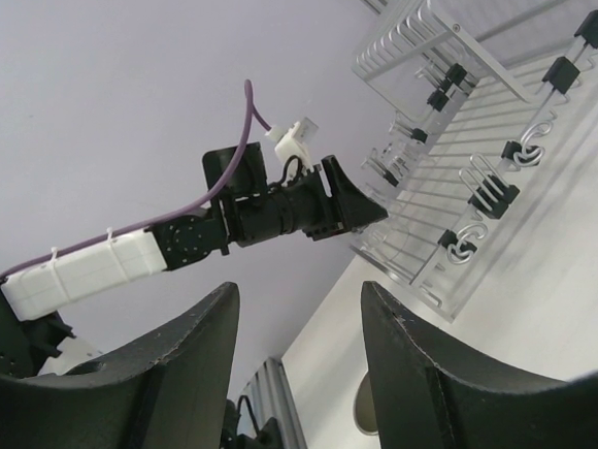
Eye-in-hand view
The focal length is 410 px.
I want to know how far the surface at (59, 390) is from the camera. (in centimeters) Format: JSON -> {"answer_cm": 4.3}
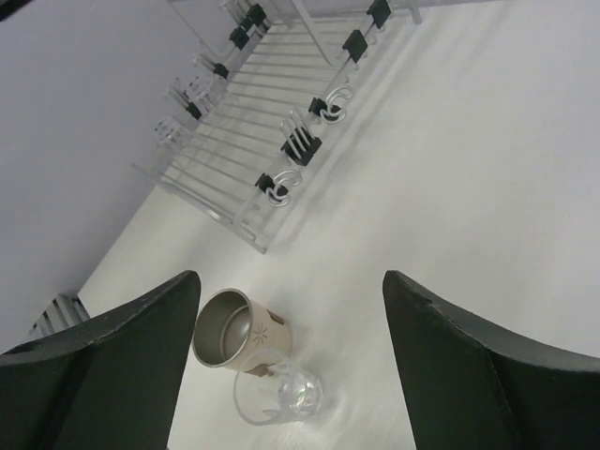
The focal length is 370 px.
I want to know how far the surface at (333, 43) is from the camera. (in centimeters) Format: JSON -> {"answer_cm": 62.5}
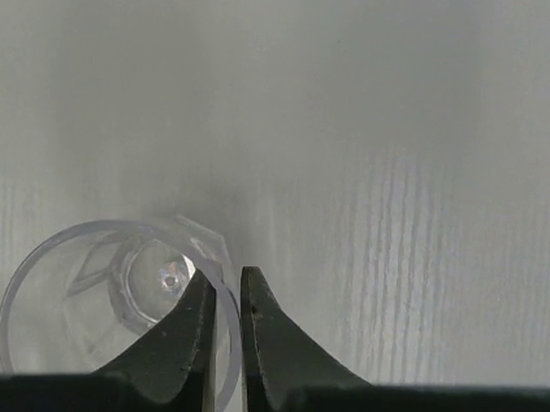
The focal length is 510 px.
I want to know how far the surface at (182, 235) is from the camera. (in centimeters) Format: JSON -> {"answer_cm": 19.1}
